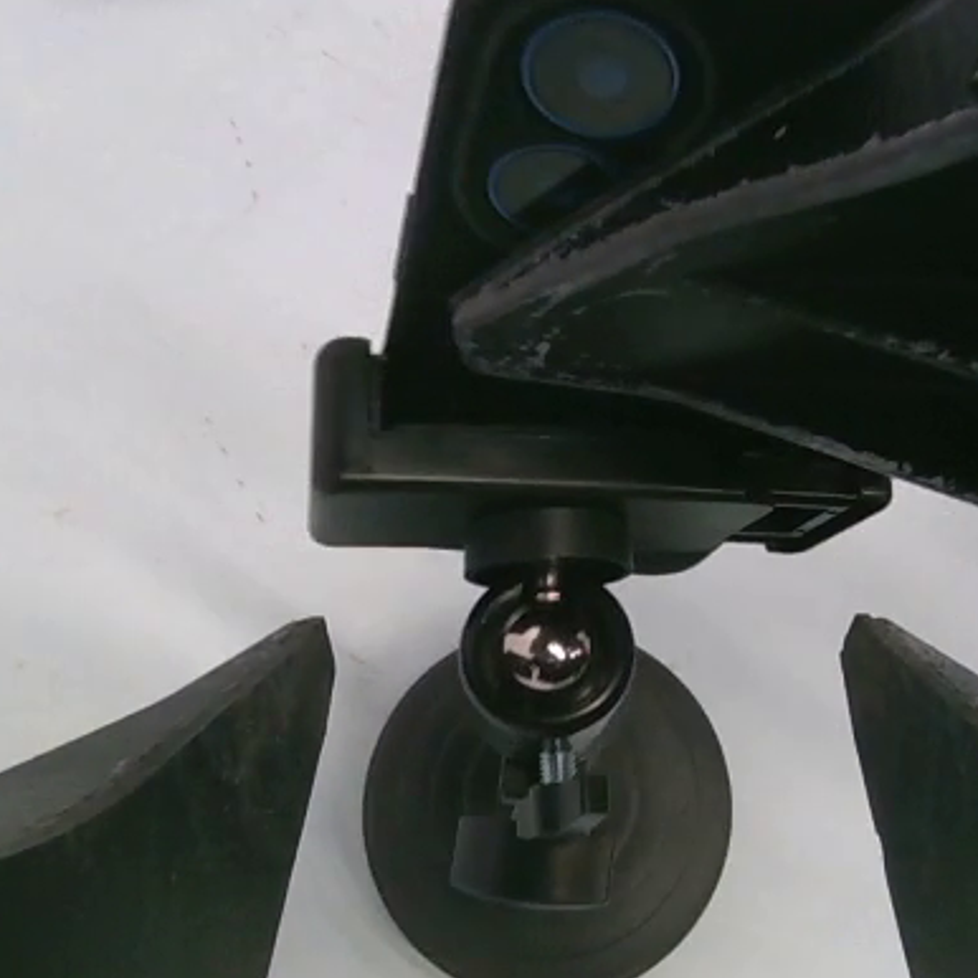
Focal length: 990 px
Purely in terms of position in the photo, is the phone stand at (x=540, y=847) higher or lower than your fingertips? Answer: lower
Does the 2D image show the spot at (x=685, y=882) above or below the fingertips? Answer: below
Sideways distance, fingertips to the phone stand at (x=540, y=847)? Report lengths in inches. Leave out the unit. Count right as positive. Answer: -0.3
